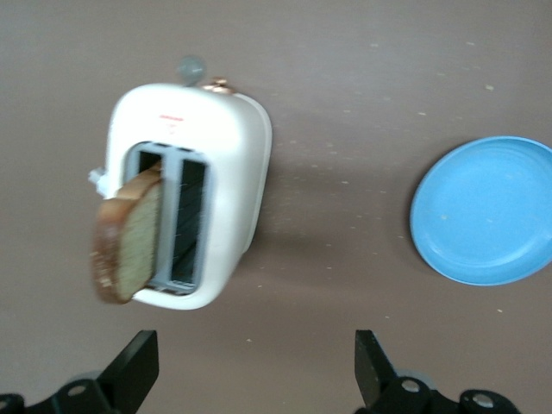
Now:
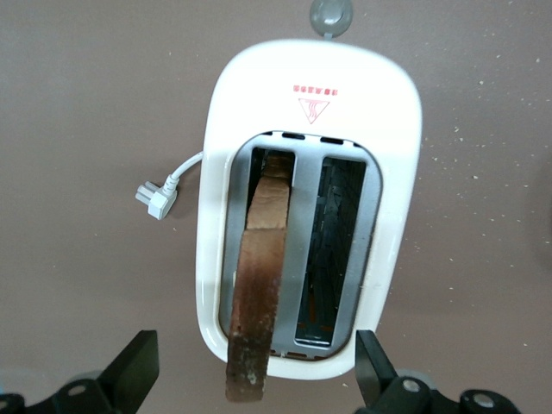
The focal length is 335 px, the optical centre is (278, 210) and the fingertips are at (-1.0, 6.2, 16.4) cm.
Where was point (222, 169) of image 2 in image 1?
[118, 163]
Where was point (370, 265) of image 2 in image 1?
[211, 231]
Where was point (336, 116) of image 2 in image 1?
[185, 134]
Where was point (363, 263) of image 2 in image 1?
[207, 230]
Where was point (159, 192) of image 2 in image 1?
[105, 176]
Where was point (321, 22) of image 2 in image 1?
[187, 72]
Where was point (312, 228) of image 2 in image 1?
[178, 206]
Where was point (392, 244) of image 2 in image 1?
[227, 219]
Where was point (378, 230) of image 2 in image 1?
[215, 209]
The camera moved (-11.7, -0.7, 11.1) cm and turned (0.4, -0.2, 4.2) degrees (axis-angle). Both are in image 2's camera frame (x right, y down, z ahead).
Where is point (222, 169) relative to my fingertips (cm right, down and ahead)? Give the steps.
Match in image 1: (118, 163)
Lens distortion: small
With the camera's turn undone = (118, 163) rotated by (-0.4, 0.2, -4.2) degrees = (117, 177)
Parallax in x = 117 - 222 = -105 px
Pixels from centre = 117 - 278 = -161 px
Depth = (focal length * move right - pixels from centre * move ahead) / parallax = (335 * (-11.7) - (-161) * 11.1) / (-105) = (-3919.5 - (-1787.1)) / (-105) = -2132.4 / (-105) = 20.3 cm
Right of the camera = (x - centre x) * depth / focal length = (222 - 278) * 20.3 / 335 = -3.4 cm
Down from the camera = (y - centre y) * depth / focal length = (169 - 210) * 20.3 / 335 = -2.5 cm
From the fingertips = (right, down, depth) - fingertips = (-3.4, -2.5, 20.3) - (-1.0, 6.2, 16.4) = (-2.4, -8.7, 3.9) cm
Between the fingers? no
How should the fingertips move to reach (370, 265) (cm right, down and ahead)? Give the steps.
Match in image 1: (211, 231)
Lens distortion: small
With the camera's turn undone = (211, 231) rotated by (-0.4, 0.2, -4.2) degrees = (214, 238)
Parallax in x = 214 - 370 = -156 px
Pixels from centre = 214 - 278 = -64 px
Depth = (focal length * move right - pixels from centre * move ahead) / parallax = (335 * (-11.7) - (-64) * 11.1) / (-156) = (-3919.5 - (-710.4)) / (-156) = -3209.1 / (-156) = 20.6 cm
Right of the camera = (x - centre x) * depth / focal length = (370 - 278) * 20.6 / 335 = 5.7 cm
Down from the camera = (y - centre y) * depth / focal length = (265 - 210) * 20.6 / 335 = 3.4 cm
From the fingertips = (right, down, depth) - fingertips = (5.7, 3.4, 20.6) - (-1.0, 6.2, 16.4) = (6.7, -2.8, 4.2) cm
Between the fingers? no
